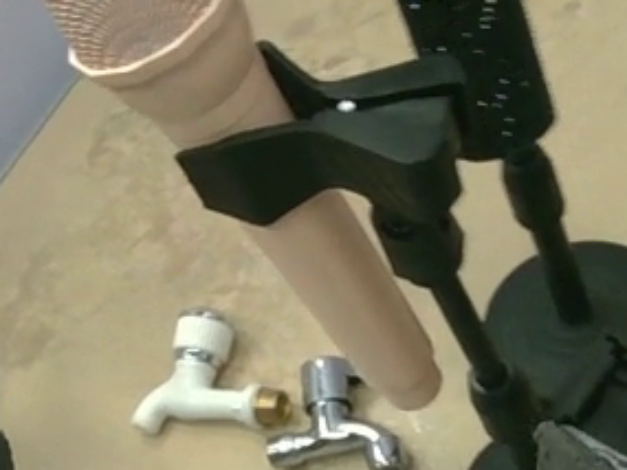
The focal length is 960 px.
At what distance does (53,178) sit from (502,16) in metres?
0.597

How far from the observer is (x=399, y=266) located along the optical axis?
0.309 meters

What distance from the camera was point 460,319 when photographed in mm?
337

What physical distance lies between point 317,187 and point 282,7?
0.598 m

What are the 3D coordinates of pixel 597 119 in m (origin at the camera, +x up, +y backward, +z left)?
(0.073, -0.633, -0.182)

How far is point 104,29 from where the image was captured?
0.775 ft

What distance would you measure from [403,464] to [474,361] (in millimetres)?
180

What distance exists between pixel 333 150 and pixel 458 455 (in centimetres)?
30.3

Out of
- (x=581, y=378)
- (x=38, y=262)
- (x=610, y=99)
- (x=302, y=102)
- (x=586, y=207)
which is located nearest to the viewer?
(x=302, y=102)

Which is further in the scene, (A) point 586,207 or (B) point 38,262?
(B) point 38,262

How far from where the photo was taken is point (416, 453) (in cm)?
53.2

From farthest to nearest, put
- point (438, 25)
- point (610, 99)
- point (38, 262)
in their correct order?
point (38, 262), point (610, 99), point (438, 25)

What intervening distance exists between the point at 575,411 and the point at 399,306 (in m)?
0.073

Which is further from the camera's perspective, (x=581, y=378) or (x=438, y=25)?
(x=581, y=378)

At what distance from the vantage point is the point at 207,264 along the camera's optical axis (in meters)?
0.693

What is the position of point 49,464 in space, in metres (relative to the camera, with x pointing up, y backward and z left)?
(-0.157, -0.636, 0.181)

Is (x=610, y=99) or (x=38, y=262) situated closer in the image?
(x=610, y=99)

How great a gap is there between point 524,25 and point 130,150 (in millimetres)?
543

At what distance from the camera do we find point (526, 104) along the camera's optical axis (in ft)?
1.082

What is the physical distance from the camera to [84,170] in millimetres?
828

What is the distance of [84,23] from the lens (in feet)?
0.774

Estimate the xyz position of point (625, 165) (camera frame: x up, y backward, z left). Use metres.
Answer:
(0.041, -0.599, -0.191)

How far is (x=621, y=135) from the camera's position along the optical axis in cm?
61.5
